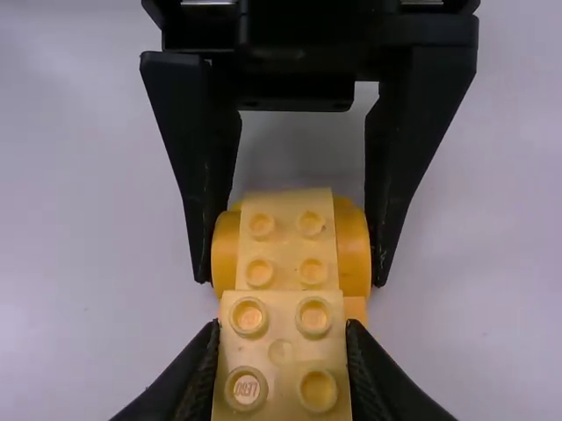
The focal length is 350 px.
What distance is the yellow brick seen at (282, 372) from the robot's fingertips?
0.011 meters
